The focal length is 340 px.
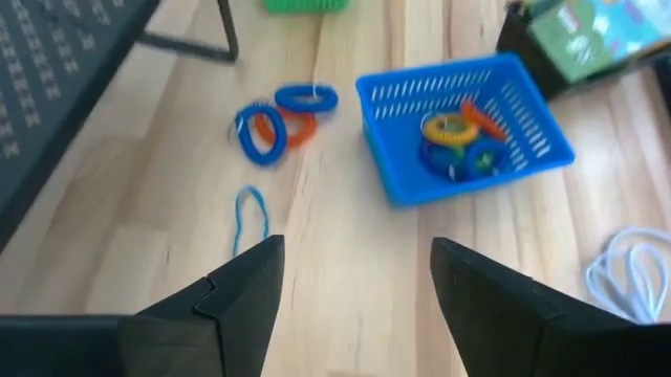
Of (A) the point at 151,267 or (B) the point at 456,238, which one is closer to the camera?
(A) the point at 151,267

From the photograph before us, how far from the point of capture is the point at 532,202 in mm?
312

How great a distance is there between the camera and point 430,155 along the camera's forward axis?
0.310 metres

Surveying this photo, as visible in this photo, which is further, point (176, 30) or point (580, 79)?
point (176, 30)

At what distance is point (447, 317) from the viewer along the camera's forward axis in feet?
0.310

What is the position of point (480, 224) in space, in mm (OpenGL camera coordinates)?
(130, -30, -298)

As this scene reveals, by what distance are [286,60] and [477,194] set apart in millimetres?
230

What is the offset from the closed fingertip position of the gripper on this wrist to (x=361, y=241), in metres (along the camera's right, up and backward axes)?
(0.013, -0.024, -0.173)

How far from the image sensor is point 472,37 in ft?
1.278

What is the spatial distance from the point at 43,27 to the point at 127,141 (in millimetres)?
138

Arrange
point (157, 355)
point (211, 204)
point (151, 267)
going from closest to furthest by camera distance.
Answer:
point (157, 355) → point (151, 267) → point (211, 204)

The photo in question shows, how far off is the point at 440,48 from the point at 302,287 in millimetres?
297

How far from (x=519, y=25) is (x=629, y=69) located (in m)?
0.119

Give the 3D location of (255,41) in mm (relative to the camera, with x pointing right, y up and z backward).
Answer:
(-82, 157, -357)

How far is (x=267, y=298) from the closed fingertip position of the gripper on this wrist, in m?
0.037

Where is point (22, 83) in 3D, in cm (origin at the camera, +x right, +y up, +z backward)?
(-14.5, 5.0, -15.8)

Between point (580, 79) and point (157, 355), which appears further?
point (580, 79)

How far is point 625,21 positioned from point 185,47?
410mm

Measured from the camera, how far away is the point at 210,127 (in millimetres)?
312

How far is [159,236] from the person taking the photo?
270mm

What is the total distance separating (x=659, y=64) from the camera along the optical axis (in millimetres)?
389

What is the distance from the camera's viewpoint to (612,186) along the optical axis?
326 millimetres

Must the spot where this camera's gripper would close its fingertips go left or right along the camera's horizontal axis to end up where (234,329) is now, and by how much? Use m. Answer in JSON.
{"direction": "left", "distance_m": 0.030}

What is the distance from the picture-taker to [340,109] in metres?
0.333

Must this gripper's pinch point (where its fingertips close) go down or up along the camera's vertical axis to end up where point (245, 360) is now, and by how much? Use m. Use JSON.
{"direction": "down", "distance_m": 0.018}

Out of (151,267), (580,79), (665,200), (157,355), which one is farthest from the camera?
(665,200)

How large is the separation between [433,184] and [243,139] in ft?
0.570
